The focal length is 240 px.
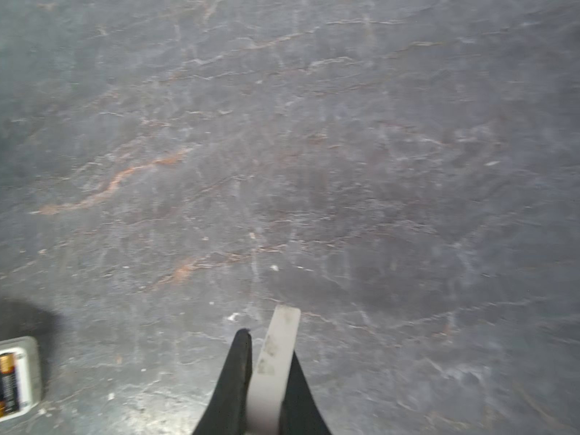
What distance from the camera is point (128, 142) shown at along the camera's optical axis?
228 millimetres

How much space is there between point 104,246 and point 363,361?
9.11 inches

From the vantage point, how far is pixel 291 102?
22.0cm

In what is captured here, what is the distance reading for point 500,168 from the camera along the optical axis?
19.4cm

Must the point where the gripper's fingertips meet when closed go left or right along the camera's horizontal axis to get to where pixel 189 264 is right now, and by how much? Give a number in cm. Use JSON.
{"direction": "left", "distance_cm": 7.3}

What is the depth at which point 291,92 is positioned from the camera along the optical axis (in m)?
0.22

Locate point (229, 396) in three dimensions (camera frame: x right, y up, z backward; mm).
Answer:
(-16, -43, -64)

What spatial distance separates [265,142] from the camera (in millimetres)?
214

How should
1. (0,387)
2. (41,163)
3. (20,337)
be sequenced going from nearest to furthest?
(0,387)
(20,337)
(41,163)

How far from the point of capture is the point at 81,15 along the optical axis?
0.27 metres

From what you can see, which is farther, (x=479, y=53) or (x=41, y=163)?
(x=41, y=163)

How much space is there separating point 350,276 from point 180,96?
22.4 centimetres

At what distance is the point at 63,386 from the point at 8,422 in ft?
0.18

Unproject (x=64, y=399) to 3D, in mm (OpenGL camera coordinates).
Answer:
(-183, -138, -183)

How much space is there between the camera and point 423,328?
17.6 centimetres

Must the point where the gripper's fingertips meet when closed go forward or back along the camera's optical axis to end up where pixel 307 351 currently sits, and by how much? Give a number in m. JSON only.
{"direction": "forward", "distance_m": 0.083}

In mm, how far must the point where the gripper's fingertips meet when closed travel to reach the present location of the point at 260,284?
95

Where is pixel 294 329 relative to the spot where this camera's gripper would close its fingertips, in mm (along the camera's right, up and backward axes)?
(13, 11, 10)

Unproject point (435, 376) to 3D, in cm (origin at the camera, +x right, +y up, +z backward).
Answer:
(9.1, -9.4, -17.1)

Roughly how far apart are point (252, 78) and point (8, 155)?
291mm

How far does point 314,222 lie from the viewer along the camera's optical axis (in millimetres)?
196

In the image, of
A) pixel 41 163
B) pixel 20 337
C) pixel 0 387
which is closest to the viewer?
pixel 0 387

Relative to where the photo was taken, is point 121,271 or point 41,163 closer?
point 121,271

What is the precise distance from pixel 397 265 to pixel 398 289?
0.01 m

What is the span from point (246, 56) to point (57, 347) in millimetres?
303

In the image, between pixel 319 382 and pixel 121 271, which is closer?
pixel 319 382

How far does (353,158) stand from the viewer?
204mm
